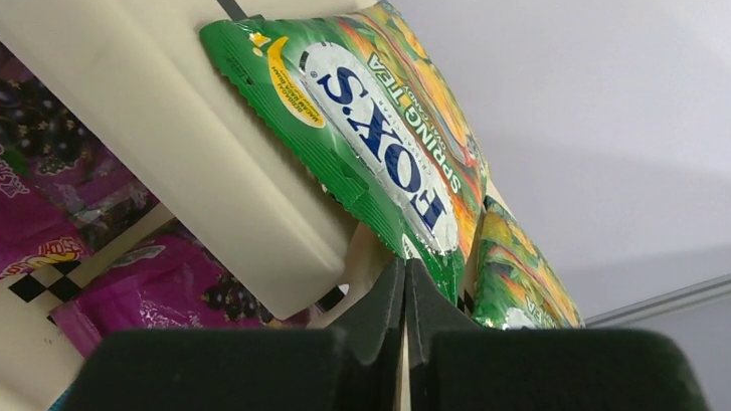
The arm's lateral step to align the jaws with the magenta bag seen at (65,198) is 18.5 cm to the left.
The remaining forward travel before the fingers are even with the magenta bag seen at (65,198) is 7.0 cm.
